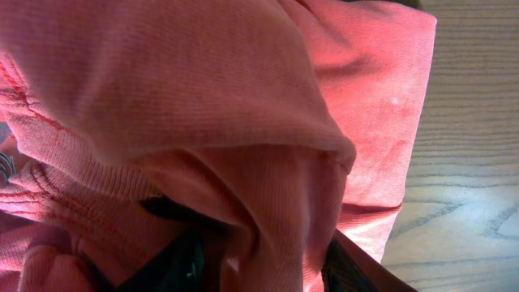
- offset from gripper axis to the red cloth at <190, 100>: Left by 19 millimeters, then up by 52 millimeters
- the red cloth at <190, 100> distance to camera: 72 millimeters
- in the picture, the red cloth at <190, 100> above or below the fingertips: Above
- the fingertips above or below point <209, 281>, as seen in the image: Above
